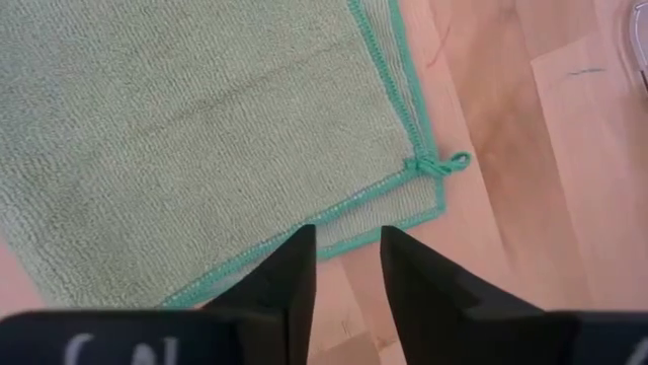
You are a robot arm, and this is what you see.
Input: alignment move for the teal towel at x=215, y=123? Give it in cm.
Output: 6.4 left, 2.6 up
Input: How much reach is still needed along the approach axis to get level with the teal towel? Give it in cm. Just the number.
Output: 6.6
